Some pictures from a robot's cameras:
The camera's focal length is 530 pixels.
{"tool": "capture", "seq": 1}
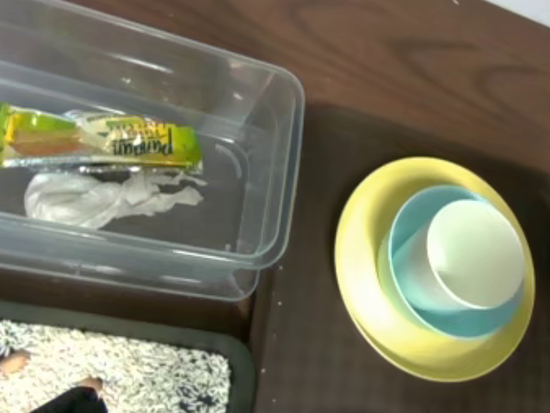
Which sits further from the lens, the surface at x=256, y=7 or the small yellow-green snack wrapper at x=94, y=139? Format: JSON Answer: {"estimate": "surface at x=256, y=7"}
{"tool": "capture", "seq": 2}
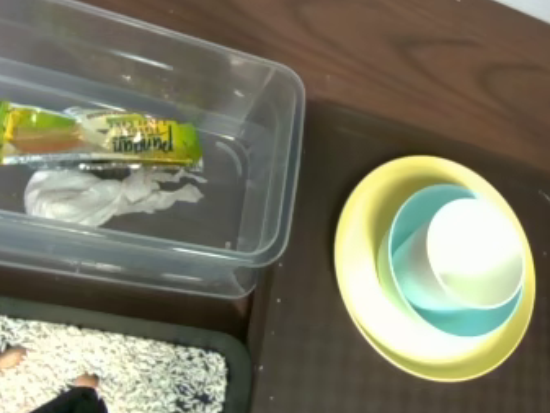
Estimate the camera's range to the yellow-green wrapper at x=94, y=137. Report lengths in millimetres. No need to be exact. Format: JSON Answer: {"estimate_mm": 385}
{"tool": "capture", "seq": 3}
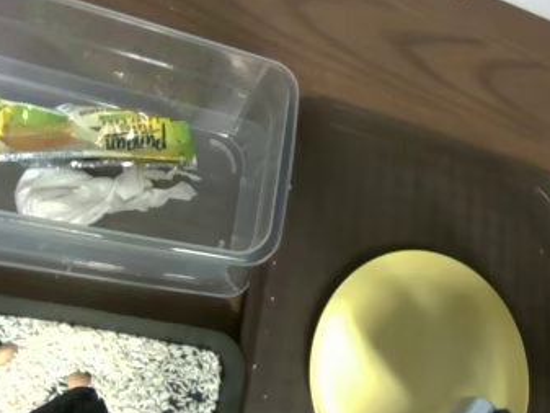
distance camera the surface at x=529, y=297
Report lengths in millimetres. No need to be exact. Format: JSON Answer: {"estimate_mm": 452}
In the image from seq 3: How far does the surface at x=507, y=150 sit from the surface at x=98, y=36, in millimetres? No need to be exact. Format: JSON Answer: {"estimate_mm": 370}
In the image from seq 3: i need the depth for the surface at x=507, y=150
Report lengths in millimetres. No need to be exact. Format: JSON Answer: {"estimate_mm": 498}
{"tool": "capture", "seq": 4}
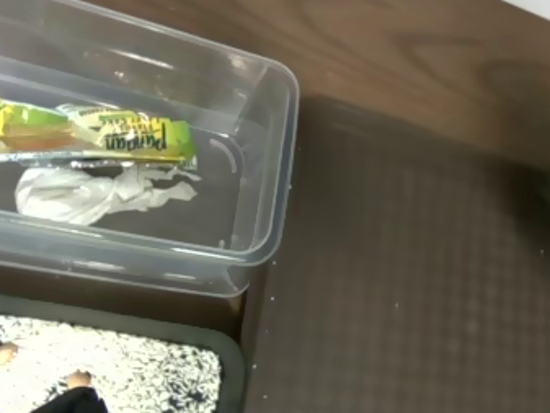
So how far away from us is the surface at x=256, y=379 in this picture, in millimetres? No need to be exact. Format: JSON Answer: {"estimate_mm": 372}
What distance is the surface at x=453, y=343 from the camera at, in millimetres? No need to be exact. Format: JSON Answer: {"estimate_mm": 418}
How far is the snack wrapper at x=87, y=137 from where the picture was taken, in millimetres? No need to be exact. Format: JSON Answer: {"estimate_mm": 374}
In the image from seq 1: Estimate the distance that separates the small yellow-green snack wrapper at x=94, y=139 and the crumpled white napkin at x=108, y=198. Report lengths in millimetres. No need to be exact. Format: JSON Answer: {"estimate_mm": 48}
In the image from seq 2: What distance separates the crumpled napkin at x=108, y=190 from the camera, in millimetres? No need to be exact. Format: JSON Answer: {"estimate_mm": 367}
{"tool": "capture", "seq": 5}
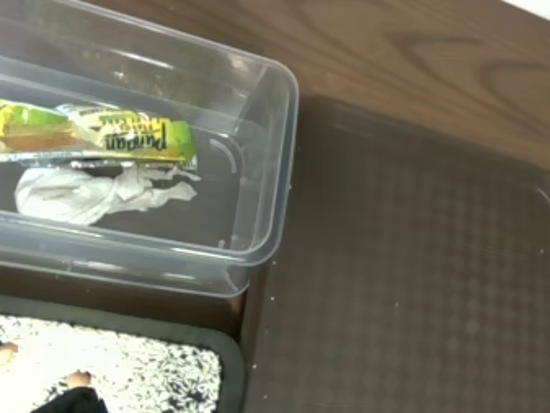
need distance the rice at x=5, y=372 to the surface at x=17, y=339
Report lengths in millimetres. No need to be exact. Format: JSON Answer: {"estimate_mm": 21}
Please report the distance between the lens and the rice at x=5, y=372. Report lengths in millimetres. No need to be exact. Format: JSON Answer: {"estimate_mm": 337}
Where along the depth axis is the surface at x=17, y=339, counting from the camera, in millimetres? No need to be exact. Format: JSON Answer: {"estimate_mm": 344}
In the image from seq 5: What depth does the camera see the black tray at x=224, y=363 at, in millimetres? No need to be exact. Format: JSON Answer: {"estimate_mm": 369}
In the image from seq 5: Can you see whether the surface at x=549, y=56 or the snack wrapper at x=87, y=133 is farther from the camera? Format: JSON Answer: {"estimate": "surface at x=549, y=56"}
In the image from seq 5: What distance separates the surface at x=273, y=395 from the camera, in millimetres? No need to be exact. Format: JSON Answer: {"estimate_mm": 371}
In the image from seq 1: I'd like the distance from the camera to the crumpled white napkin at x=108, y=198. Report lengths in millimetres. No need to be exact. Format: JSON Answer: {"estimate_mm": 364}
